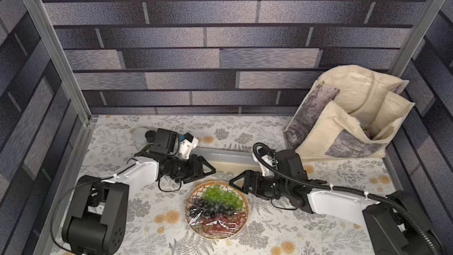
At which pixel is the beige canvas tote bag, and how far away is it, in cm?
(350, 112), 109.1 cm
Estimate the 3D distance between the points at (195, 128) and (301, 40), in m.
0.508
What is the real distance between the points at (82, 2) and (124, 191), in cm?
68.7
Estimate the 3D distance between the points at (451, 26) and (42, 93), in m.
1.253
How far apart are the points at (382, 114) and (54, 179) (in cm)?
113.7
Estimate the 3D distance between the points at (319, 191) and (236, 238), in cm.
34.2
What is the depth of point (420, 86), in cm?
97.8
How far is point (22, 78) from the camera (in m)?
0.868
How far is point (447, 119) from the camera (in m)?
0.860
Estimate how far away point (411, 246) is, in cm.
48.6
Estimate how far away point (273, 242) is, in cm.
90.0
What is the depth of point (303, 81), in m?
1.152
